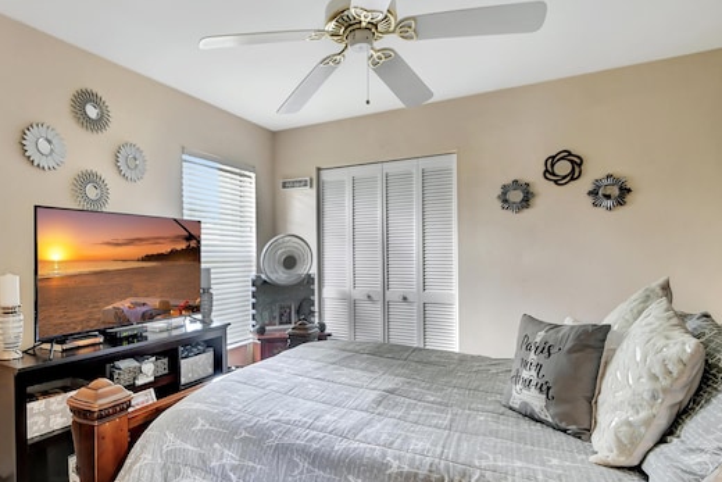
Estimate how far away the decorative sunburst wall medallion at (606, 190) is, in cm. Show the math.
Edge pixels: (590, 202), (629, 185)
Physical span ≈ 28.5 cm
Span in the image = √((629 − 590)² + (202 − 185)²) = 43 px
Focal length ≈ 430 px
Depth = focal length × physical span ÷ span in the image = 430 × 28.5 ÷ 43 = 285.0 cm
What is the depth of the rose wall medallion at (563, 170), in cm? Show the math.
Edge pixels: (543, 168), (583, 168)
Physical span ≈ 28.1 cm
Span in the image = 583 − 543 = 40 px
Depth = focal length × physical span ÷ span in the image = 430 × 28.1 ÷ 40 = 302.1 cm
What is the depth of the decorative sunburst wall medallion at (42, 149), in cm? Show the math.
Edge pixels: (42, 122), (42, 170)
Physical span ≈ 26.2 cm
Span in the image = 170 − 122 = 48 px
Depth = focal length × physical span ÷ span in the image = 430 × 26.2 ÷ 48 = 234.7 cm
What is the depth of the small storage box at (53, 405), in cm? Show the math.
Edge pixels: (27, 439), (87, 382)
Physical span ≈ 39.2 cm
Span in the image = √((87 − 27)² + (439 − 382)²) = 83 px
Depth = focal length × physical span ÷ span in the image = 430 × 39.2 ÷ 83 = 203.1 cm
